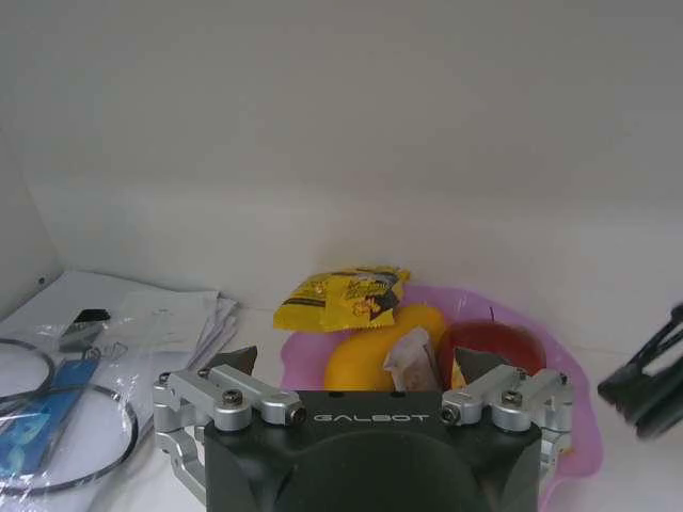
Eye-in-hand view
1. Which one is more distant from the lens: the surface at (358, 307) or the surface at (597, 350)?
the surface at (597, 350)
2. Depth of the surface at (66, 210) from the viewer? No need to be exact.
46 cm
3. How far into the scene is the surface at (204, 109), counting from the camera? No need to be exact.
36 cm
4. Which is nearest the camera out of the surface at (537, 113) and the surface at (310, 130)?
the surface at (537, 113)
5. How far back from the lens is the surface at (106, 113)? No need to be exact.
39 cm
